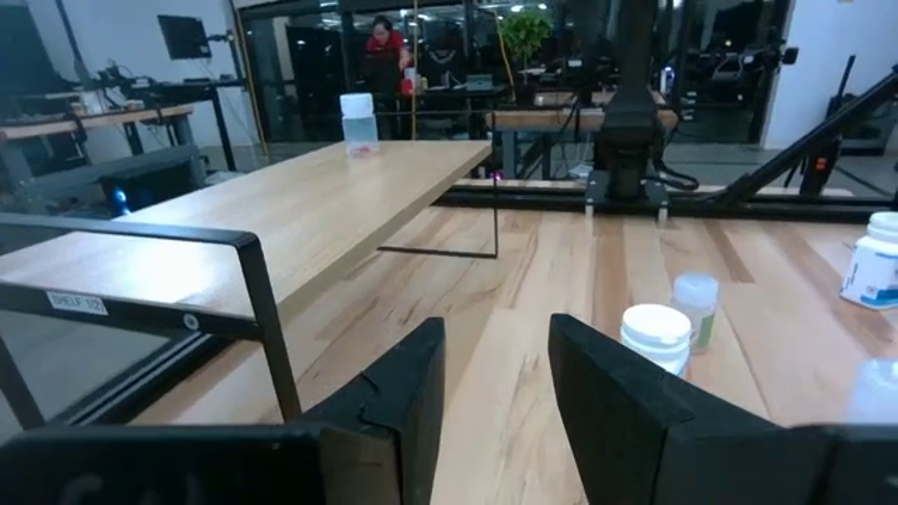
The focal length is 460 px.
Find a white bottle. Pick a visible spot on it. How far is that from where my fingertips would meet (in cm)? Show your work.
Where the fingertips would meet: at (495, 336), depth ~ 11.0 cm
White bottle: at (872, 275), depth ~ 42.3 cm
Forward = object depth - fingertip depth = 42.3 - 11.0 = 31.3 cm
Right of the fingertips ~ 38.4 cm
Down from the fingertips ~ -0.2 cm
Straight-line distance = sqrt(forward**2 + right**2 + down**2) = sqrt(31.3**2 + 38.4**2 + (-0.2)**2) = 49.5 cm
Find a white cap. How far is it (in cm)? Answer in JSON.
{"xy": [696, 286], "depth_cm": 37.3}
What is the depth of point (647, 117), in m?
0.640
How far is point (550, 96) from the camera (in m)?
2.031
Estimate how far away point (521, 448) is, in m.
0.300
